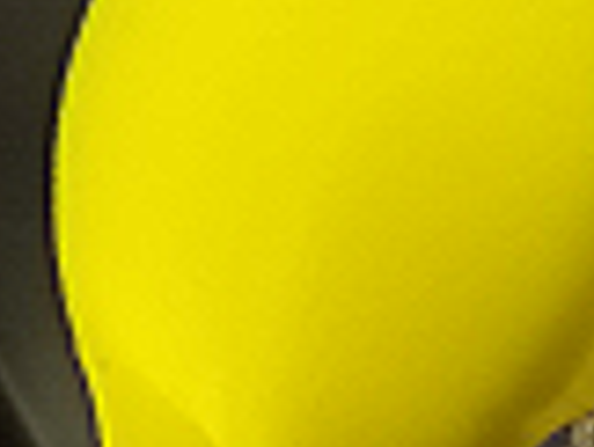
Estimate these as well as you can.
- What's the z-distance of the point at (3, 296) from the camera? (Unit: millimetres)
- Approximately 336 millimetres
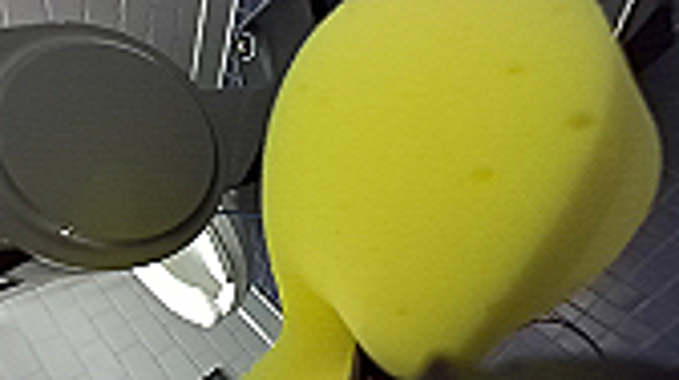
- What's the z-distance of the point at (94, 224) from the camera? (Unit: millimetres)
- Approximately 173 millimetres
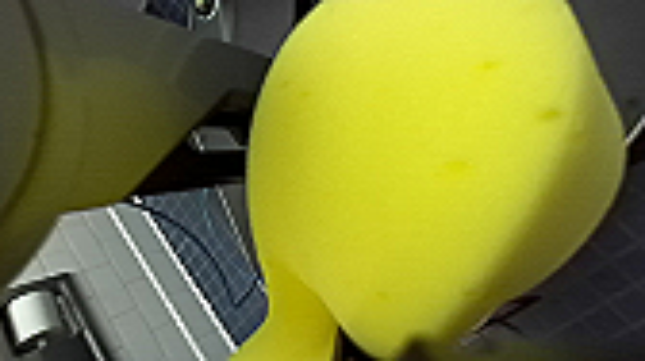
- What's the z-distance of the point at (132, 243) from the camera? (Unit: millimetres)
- Approximately 1089 millimetres
